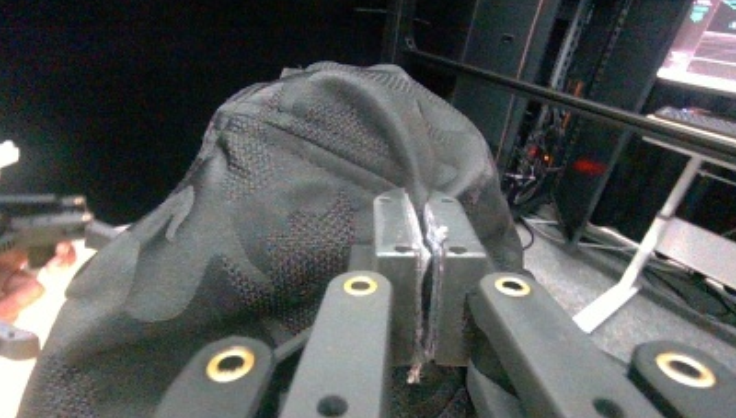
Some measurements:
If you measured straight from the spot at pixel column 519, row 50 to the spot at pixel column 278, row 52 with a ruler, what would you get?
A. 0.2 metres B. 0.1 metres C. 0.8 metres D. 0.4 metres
C
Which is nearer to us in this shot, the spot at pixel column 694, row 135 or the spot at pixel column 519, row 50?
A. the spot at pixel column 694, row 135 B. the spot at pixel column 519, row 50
A
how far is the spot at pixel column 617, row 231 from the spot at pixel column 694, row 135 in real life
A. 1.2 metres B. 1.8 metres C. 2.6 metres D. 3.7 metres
A
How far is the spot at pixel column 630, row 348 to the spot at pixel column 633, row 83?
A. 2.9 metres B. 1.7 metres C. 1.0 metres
C
